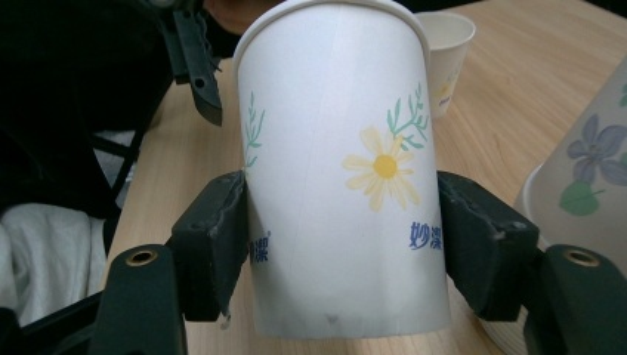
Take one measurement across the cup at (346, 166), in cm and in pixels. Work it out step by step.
Actual size ≈ 4.7 cm
Opposite edges: (246, 175), (434, 160)
Apparent size = √((434 − 246)² + (175 − 160)²) = 189 px
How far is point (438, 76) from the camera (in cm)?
27.6
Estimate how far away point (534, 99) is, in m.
0.316
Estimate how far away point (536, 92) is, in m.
0.324
